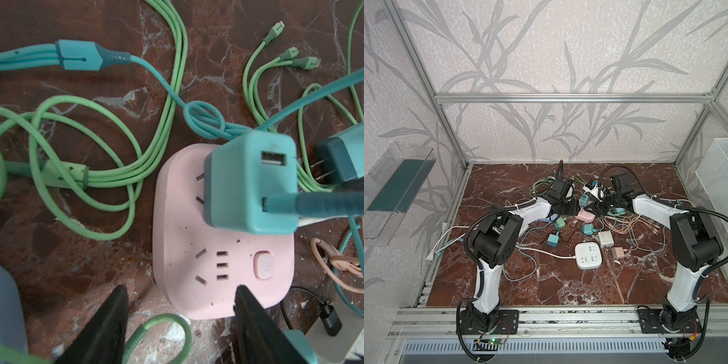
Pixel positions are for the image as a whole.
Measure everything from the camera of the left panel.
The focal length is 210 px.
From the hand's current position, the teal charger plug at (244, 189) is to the right.
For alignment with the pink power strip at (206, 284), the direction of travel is right.
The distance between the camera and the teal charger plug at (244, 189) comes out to 81 mm.
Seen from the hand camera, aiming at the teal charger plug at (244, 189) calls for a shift up.
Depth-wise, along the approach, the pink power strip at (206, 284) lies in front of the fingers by 19 mm.
